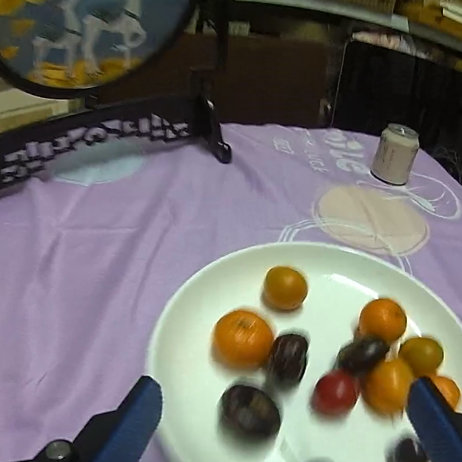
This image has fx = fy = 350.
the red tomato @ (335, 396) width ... 29 millimetres
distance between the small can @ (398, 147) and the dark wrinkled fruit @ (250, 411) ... 463 millimetres
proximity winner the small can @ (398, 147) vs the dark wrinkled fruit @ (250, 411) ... The dark wrinkled fruit
